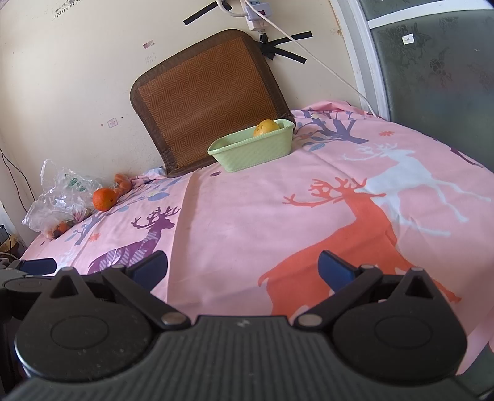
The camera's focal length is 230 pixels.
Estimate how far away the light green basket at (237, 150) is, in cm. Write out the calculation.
Physical size ≈ 14.8 cm
Edge pixels: (214, 158), (292, 134)
Size in the image = √((292 − 214)² + (158 − 134)²) = 82 px
Depth = focal length × physical size / size in the image = 230 × 14.8 / 82 = 41.5 cm
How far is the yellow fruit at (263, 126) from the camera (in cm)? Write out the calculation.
Physical size ≈ 5.1 cm
Edge pixels: (254, 129), (276, 123)
Size in the image = √((276 − 254)² + (129 − 123)²) = 23 px
Depth = focal length × physical size / size in the image = 230 × 5.1 / 23 = 51.0 cm
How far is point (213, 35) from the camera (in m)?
0.512
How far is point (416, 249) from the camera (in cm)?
15.3
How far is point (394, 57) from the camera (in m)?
0.384
